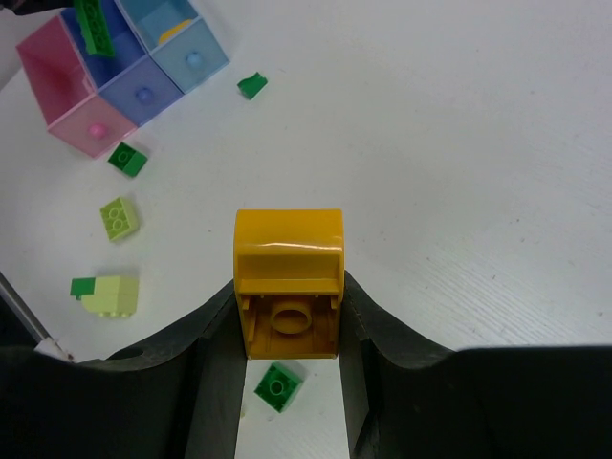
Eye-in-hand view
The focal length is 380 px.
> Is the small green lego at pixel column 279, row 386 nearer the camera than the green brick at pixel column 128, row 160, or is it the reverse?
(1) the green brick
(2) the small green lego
2
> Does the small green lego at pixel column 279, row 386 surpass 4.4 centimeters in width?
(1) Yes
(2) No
2
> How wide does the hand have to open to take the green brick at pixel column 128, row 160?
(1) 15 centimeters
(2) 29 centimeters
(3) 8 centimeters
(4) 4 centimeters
4
